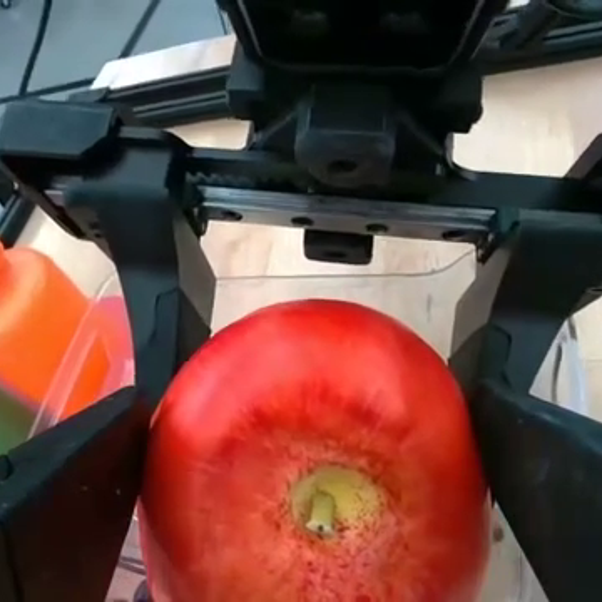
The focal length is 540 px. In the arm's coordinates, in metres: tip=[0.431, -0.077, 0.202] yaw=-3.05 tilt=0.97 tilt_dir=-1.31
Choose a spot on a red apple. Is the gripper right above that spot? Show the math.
Red apple: pixel (315, 502)
Going straight down, the gripper lands at: (308, 400)
Gap right in the picture ≈ 0.002 m
Gap up in the picture ≈ -0.023 m
Picture right, in the arm's axes = (cos(yaw), sin(yaw)) = (cos(-3.05), sin(-3.05)) = (-0.996, -0.091)
Picture up, in the arm's axes = (-sin(yaw), cos(yaw)) = (0.091, -0.996)
Move = gap right × picture right + gap up × picture up = 0.002 × (-0.996, -0.091) + (-0.023) × (0.091, -0.996) = (-0.004, 0.023) m
New position = tip + move = (0.431, -0.077) + (-0.004, 0.023) = (0.427, -0.054) m
Distance to move = √((-0.004)² + 0.023²) = 0.023 m
Lined up (within 0.02 m)? 0.023 ≥ 0.02, so no
